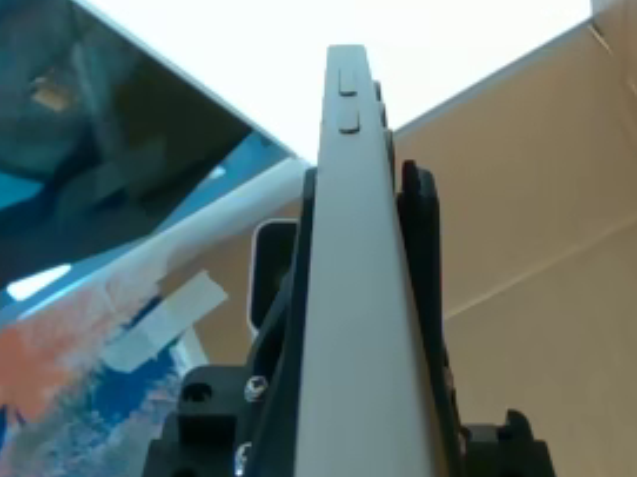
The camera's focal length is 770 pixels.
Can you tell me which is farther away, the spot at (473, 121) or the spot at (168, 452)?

spot at (473, 121)

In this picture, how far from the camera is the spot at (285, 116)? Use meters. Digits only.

0.760

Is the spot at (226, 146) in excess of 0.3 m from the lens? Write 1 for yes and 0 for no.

1

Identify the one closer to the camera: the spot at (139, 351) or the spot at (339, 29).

spot at (339, 29)

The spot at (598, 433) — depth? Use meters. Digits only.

0.758

